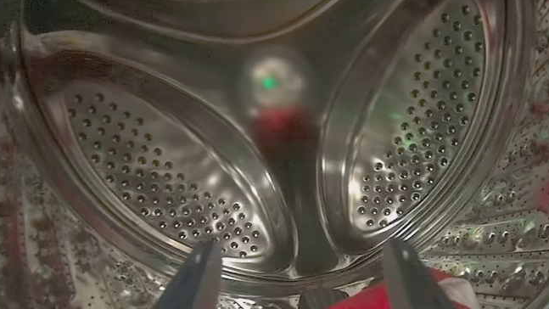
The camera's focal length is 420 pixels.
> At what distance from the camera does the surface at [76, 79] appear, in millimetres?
388 millimetres.
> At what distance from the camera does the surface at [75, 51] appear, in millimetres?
380 millimetres.
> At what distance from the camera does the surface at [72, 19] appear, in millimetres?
367 millimetres.
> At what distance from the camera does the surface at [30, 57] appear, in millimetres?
360 millimetres.
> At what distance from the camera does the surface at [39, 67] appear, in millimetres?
366 millimetres.
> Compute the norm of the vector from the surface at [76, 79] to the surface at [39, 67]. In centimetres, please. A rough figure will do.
3 centimetres.
